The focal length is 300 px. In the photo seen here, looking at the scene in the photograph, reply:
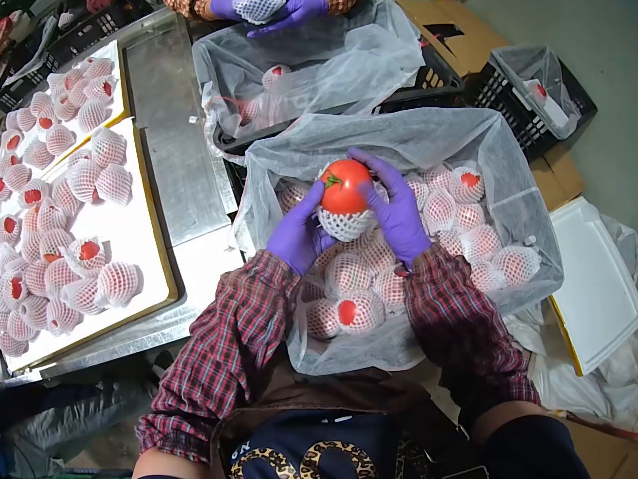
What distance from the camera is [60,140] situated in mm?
537

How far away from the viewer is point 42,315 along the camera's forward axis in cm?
41.8

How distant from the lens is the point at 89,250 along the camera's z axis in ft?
1.47

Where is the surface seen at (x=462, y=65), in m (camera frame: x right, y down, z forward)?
(0.604, -0.722, 0.975)

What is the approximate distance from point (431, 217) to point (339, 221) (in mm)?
324

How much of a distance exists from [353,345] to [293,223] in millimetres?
178

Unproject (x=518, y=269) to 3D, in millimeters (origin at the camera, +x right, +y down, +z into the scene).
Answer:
(359, 45, 444)

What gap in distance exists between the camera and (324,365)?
1.168ft

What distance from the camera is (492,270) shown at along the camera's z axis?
1.502 ft

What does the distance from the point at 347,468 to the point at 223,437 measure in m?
0.12

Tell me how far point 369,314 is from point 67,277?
0.60m

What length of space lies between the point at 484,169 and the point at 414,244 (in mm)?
309

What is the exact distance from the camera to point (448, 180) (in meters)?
0.60

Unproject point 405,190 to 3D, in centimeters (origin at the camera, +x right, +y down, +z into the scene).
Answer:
(10.3, -5.8, 34.3)

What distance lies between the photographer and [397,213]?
33.4cm

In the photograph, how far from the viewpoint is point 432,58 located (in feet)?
1.69

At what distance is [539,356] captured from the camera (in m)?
1.18
